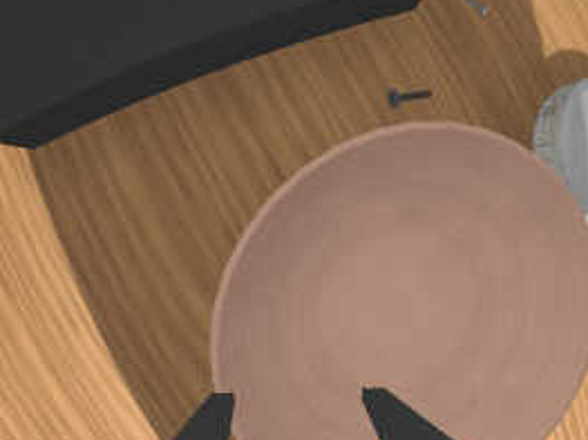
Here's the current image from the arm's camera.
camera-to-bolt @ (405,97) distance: 21 cm
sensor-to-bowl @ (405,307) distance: 22 cm
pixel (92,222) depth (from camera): 21 cm
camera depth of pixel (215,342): 16 cm
